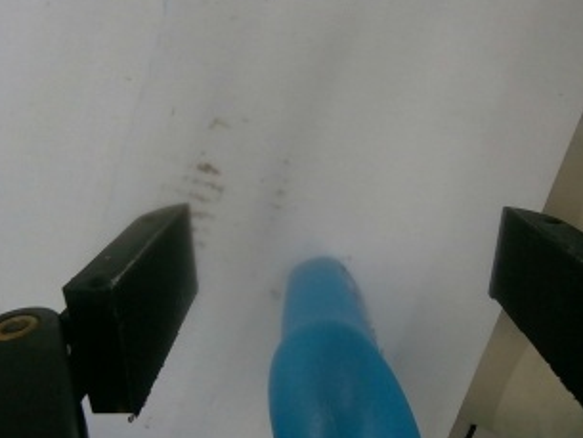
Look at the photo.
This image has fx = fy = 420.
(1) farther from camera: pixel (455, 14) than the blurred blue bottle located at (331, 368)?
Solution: yep
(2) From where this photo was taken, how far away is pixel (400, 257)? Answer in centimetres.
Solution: 29.9
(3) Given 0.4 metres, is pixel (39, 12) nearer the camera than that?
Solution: yep
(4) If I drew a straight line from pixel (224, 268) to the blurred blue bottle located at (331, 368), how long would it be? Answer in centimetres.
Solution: 16.8
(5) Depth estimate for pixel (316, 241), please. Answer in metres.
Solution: 0.300
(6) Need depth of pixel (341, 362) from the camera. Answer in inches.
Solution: 5.9
